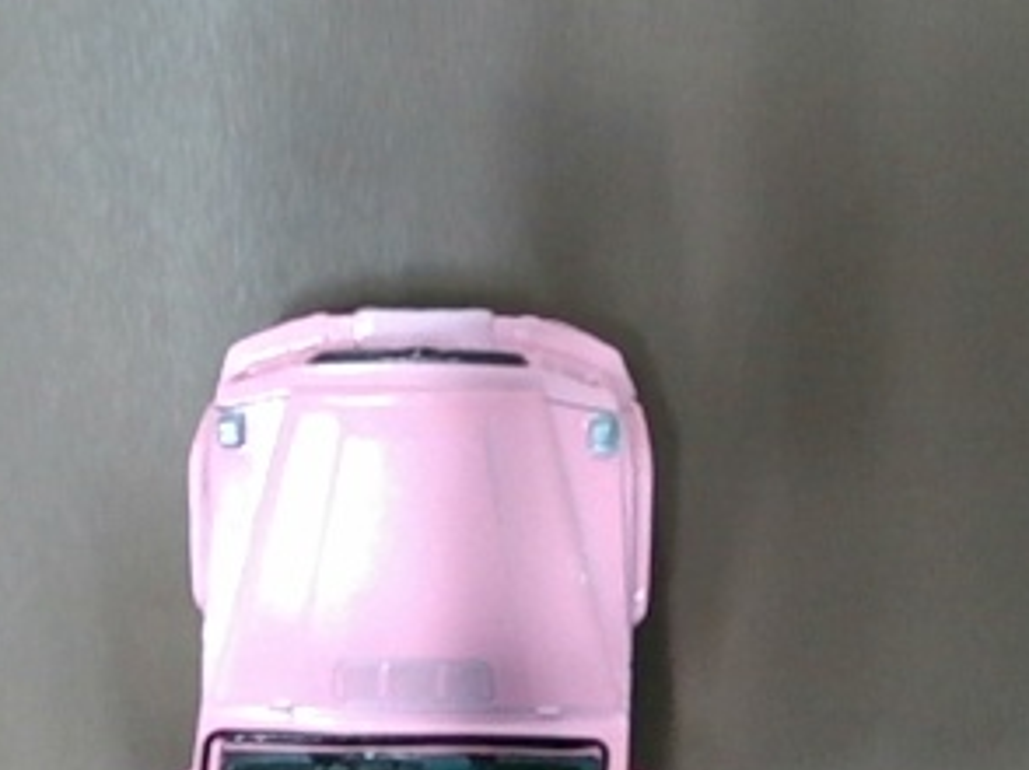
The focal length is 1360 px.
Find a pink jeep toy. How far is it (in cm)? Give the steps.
Position in the image: (421, 484)
Opposite edges: (196, 595), (644, 600)
Apparent size = √((644 - 196)² + (600 - 595)²) = 448 px
Real size ≈ 4.8 cm
Depth = focal length · real size / apparent size = 1360 · 4.8 / 448 = 14.6 cm
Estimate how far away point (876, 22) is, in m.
0.159
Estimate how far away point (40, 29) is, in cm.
16.1
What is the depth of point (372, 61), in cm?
16.1
